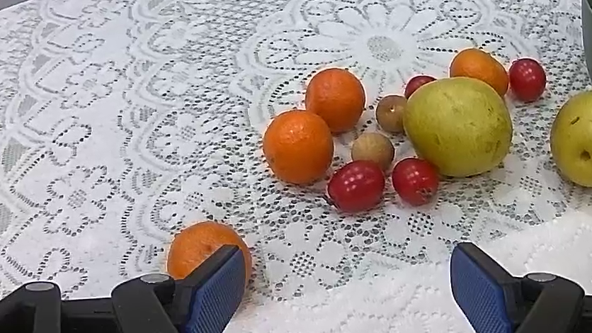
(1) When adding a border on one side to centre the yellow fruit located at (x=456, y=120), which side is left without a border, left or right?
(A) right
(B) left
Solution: (B)
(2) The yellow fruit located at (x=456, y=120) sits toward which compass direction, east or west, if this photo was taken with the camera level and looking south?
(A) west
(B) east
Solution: (A)
